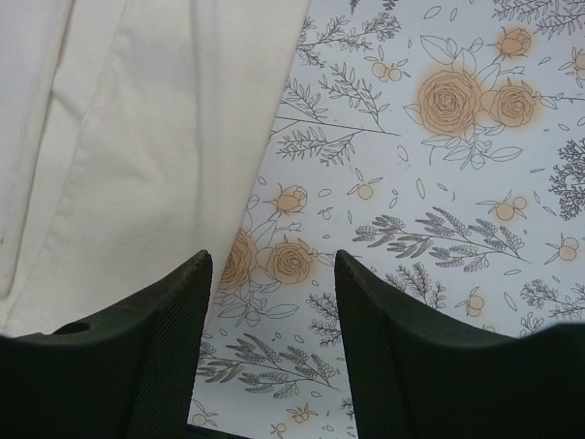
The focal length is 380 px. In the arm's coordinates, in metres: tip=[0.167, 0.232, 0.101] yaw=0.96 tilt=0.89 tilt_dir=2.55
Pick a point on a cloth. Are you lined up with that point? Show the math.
Cloth: pixel (15, 13)
Going straight down, the gripper lands at: (277, 243)
Gap right in the image ≈ -0.165 m
Gap up in the image ≈ 0.145 m
Image right, in the arm's axes = (cos(yaw), sin(yaw)) = (cos(0.96), sin(0.96)) = (0.574, 0.819)
Image up, in the arm's axes = (-sin(yaw), cos(yaw)) = (-0.819, 0.574)
Move = gap right × image right + gap up × image up = -0.165 × (0.574, 0.819) + 0.145 × (-0.819, 0.574) = (-0.213, -0.052) m
Goal = tip + move = (0.167, 0.232) + (-0.213, -0.052) = (-0.046, 0.180) m
Length of the move = √((-0.213)² + (-0.052)²) = 0.219 m
Lined up (within 0.02 m)? 0.219 ≥ 0.02, so no
